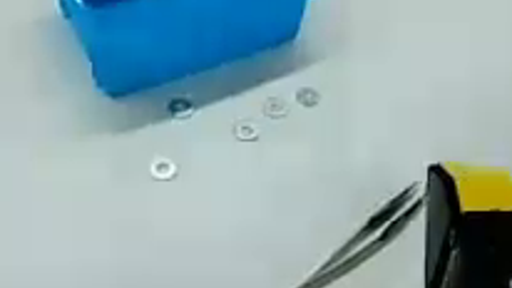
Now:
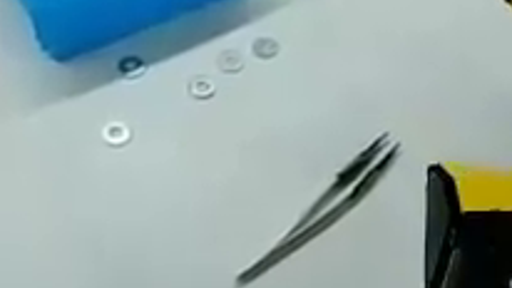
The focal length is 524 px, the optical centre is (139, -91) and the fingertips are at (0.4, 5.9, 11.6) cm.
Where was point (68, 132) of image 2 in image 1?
[116, 166]
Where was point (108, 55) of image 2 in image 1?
[159, 95]
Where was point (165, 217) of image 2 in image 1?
[202, 250]
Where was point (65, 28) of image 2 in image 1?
[121, 67]
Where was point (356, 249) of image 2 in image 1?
[381, 287]
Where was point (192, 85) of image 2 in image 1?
[237, 129]
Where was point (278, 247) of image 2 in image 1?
[307, 283]
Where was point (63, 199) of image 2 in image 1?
[107, 229]
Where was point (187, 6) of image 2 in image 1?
[237, 53]
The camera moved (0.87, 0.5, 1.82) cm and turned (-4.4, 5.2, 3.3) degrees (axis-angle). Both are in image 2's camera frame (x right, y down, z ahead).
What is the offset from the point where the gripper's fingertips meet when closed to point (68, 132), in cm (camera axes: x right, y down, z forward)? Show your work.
Match in image 1: (116, 166)
Lens distortion: too large to triangulate
Estimated depth ≈ 26.8 cm
Right of the camera ≈ -3.9 cm
Down from the camera ≈ 12.3 cm
Offset = (right, down, depth) - fingertips = (-3.9, 12.3, 26.8) - (0.4, 5.9, 11.6) = (-4.3, 6.4, 15.2) cm
Between the fingers? no
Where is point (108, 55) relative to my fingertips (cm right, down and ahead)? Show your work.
Match in image 1: (159, 95)
Lens distortion: too large to triangulate
Estimated depth ≈ 31.6 cm
Right of the camera ≈ -2.0 cm
Down from the camera ≈ 9.1 cm
Offset = (right, down, depth) - fingertips = (-2.0, 9.1, 31.6) - (0.4, 5.9, 11.6) = (-2.4, 3.2, 20.0) cm
Between the fingers? no
